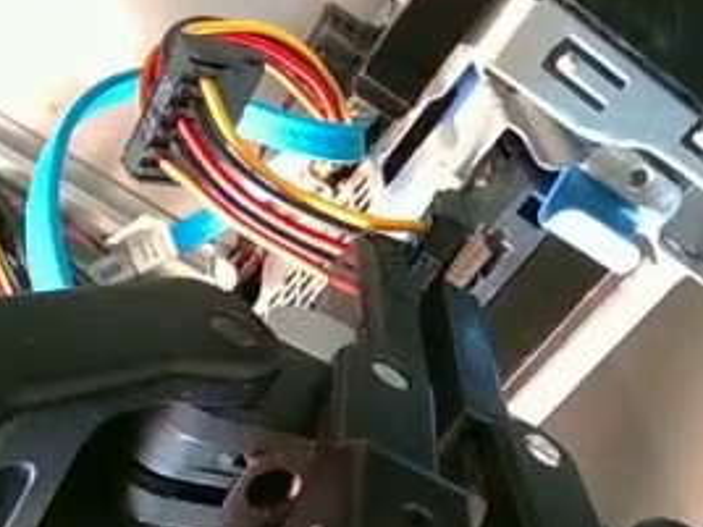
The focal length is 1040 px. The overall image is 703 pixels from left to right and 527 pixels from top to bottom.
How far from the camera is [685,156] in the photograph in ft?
0.50

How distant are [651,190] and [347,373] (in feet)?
0.22

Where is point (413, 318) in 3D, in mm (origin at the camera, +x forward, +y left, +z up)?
(147, -9, -8)

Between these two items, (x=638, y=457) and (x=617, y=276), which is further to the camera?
(x=638, y=457)

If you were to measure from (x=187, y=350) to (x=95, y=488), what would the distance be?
0.02 metres

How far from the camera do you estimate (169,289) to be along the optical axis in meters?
0.12

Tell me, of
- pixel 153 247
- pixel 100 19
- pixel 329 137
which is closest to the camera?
pixel 329 137

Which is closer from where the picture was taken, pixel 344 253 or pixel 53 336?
pixel 53 336

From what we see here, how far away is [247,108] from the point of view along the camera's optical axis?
198 mm

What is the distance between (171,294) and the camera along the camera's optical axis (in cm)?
11.5

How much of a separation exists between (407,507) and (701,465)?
0.16 meters

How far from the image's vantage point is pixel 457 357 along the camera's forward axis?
139 millimetres

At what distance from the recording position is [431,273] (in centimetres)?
16.3

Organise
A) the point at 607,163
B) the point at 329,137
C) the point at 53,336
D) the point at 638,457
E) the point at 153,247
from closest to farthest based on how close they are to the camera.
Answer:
the point at 53,336
the point at 607,163
the point at 329,137
the point at 638,457
the point at 153,247

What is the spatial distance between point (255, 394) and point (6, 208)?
0.17 metres

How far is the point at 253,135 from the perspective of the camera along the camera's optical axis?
201 millimetres

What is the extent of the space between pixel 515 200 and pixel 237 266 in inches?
4.23

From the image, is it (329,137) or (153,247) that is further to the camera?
(153,247)

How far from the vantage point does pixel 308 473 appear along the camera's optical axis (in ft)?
0.36

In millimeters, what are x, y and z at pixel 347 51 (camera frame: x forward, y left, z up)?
(276, 1, 54)

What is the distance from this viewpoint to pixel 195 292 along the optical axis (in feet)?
0.39

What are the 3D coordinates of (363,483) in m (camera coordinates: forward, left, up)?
(0.094, -0.001, -0.020)
